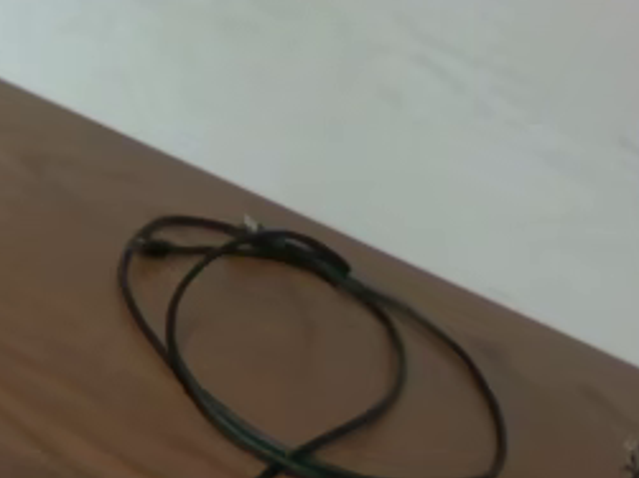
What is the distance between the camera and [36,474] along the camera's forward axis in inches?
12.31

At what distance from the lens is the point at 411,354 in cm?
51.1

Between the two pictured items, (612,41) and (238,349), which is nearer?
(238,349)

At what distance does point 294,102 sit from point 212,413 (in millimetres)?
288

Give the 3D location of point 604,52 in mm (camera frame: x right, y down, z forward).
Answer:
(179, -119, 561)

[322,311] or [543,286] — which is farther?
[543,286]

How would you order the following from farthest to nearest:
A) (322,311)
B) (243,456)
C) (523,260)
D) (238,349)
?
(523,260)
(322,311)
(238,349)
(243,456)

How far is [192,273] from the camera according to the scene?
1.611ft

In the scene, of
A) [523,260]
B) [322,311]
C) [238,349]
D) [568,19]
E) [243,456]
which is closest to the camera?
[243,456]

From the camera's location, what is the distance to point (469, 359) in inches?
21.03

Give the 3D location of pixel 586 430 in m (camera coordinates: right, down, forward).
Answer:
(0.156, 0.115, 0.516)

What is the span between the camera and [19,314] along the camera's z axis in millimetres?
392

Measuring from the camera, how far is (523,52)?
1.864 feet

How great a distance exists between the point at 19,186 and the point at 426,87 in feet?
0.929

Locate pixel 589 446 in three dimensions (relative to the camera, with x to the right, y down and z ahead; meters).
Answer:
(0.154, 0.121, 0.503)

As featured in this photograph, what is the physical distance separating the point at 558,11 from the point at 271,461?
0.351 meters

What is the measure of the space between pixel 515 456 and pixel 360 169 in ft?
0.789

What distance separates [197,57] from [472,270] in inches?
10.07

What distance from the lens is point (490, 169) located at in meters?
0.600

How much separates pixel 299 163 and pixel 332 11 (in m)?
0.112

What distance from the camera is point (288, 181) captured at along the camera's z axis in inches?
24.73

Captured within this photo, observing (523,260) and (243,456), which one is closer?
(243,456)

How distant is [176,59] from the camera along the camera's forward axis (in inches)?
24.02
